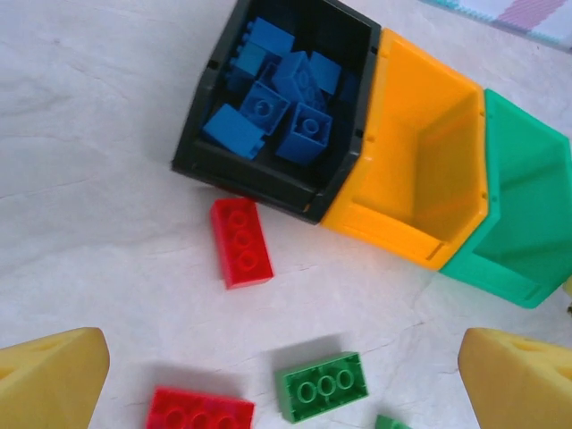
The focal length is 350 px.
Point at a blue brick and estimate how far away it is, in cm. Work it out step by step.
Position in the image: (229, 129)
Opposite edges: (212, 116), (258, 151)
Apparent size = √((258 - 212)² + (151 - 116)²) = 58 px
Physical size ≈ 4.3 cm
Depth = focal length · physical size / apparent size = 350 · 4.3 / 58 = 25.9 cm
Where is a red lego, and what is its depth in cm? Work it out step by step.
Position in the image: (245, 261)
Opposite edges: (231, 199), (250, 284)
Apparent size = √((250 - 231)² + (284 - 199)²) = 87 px
Physical size ≈ 6.5 cm
Depth = focal length · physical size / apparent size = 350 · 6.5 / 87 = 26.1 cm
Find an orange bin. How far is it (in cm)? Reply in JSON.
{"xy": [412, 198], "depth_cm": 36.1}
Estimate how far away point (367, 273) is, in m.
0.32
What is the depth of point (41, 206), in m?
0.23
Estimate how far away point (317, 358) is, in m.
0.27
